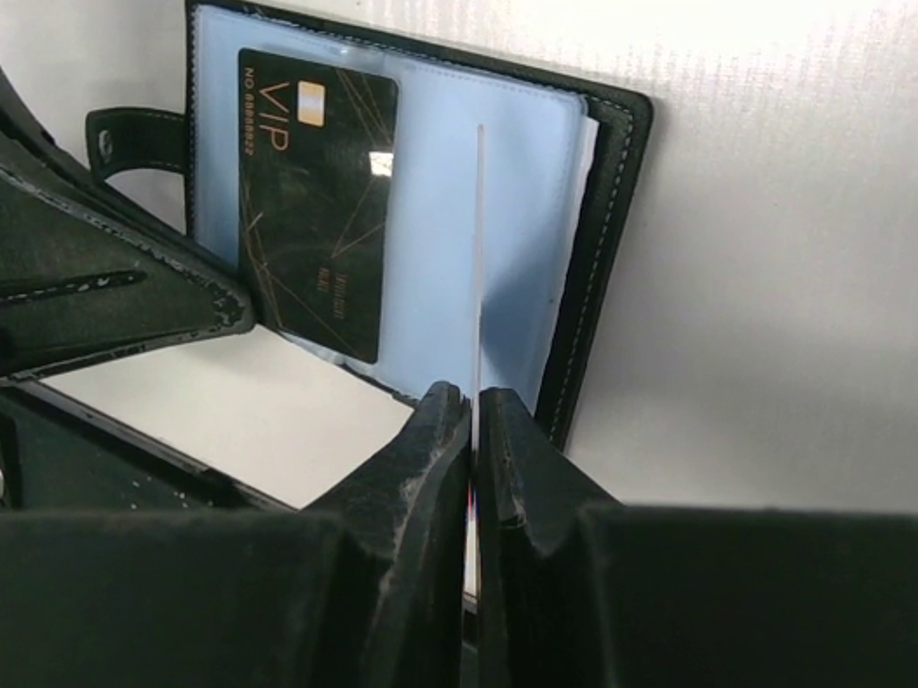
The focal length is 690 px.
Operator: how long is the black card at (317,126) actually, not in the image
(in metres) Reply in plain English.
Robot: Estimated 0.084 m.
